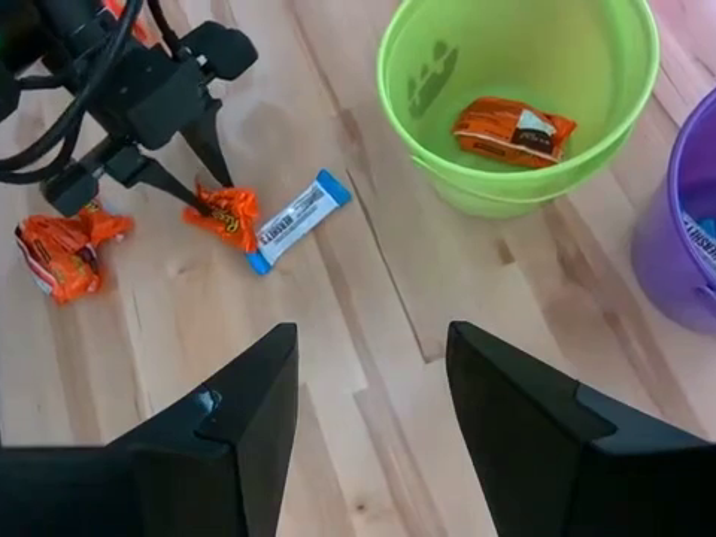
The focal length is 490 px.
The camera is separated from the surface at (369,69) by 41.5 centimeters.
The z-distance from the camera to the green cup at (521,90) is 37.1 centimeters.
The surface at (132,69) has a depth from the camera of 29.4 centimeters.
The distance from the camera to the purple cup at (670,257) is 25.2 centimeters.
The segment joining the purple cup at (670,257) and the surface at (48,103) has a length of 55.5 centimeters.
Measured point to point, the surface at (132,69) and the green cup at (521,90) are 27.5 centimeters apart.
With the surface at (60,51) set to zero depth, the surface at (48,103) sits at 19.4 centimeters.
